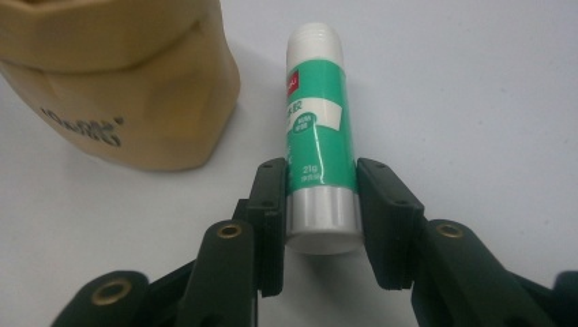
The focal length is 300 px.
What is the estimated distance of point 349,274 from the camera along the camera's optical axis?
109 mm

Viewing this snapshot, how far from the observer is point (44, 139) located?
0.476ft

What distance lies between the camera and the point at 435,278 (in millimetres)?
59

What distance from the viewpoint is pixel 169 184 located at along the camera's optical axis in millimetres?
130

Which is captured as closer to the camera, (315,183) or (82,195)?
(315,183)

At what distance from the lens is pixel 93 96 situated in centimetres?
9.0

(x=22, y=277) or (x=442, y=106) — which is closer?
(x=22, y=277)

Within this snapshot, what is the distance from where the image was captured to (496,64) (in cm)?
16.5

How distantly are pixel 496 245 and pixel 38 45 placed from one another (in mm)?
161

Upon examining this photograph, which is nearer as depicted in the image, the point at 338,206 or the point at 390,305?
the point at 338,206

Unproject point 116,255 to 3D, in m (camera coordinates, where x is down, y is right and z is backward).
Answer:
(0.036, -0.067, -0.114)

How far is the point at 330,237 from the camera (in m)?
0.081

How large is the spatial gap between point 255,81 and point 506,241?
0.448 feet

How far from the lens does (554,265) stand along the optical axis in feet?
0.353

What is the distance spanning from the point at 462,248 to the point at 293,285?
0.064m

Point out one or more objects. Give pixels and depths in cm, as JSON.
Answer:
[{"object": "cup", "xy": [123, 87], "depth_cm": 8.9}, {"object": "green-and-white glue stick", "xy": [316, 123], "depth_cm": 9.1}]

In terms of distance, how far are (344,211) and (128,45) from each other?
2.90 inches

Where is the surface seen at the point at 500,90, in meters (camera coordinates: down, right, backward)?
(-0.038, 0.111, -0.154)
